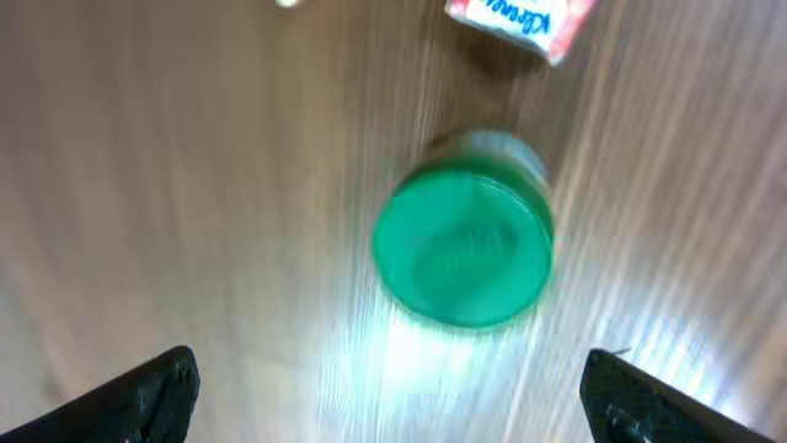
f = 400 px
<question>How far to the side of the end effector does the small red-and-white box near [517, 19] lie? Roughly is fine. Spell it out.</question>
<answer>Two inches to the right</answer>
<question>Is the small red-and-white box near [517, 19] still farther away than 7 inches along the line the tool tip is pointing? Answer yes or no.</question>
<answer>No</answer>
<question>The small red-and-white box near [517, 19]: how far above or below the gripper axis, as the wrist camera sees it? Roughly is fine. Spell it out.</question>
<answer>Three inches up</answer>
